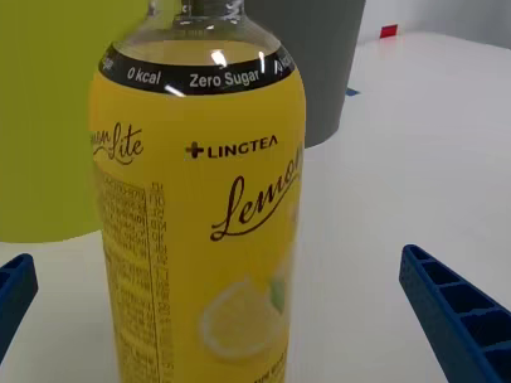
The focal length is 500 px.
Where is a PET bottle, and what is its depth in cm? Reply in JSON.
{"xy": [195, 223], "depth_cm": 12.4}
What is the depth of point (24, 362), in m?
0.236
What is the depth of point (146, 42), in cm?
12.1
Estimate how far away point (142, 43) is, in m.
0.122
